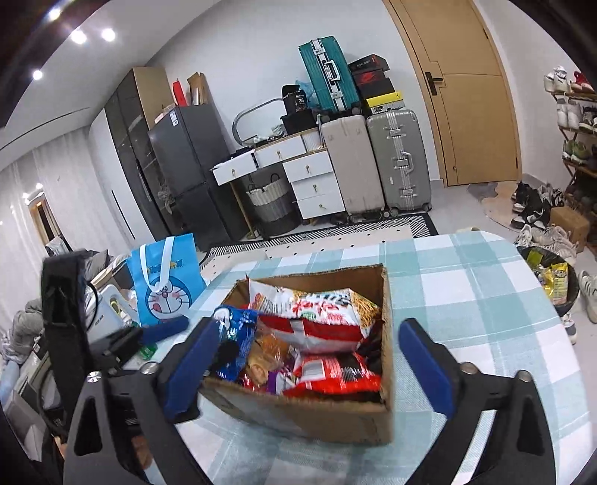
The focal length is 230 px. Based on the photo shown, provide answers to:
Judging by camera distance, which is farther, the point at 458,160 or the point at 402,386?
the point at 458,160

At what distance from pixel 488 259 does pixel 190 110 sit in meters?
2.639

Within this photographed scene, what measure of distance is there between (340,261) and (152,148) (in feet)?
8.911

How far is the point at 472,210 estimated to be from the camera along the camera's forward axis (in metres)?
1.548

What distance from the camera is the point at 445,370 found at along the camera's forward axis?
64mm

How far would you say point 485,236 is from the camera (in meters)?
0.335

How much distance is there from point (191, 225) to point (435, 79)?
3.174 meters

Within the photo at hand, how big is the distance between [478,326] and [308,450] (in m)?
0.229

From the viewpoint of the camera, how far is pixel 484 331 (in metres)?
0.196

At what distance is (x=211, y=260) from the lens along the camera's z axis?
2105mm

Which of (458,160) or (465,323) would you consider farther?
(458,160)

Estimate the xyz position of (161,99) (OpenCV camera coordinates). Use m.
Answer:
(-1.831, -1.960, 1.871)

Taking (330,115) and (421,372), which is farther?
(330,115)

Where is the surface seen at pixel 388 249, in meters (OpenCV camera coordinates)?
(0.148, -0.015, 0.411)

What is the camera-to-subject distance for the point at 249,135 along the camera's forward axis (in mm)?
2220

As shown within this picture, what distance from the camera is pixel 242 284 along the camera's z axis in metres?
0.271

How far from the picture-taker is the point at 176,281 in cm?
50.6

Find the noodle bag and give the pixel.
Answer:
(327,316)
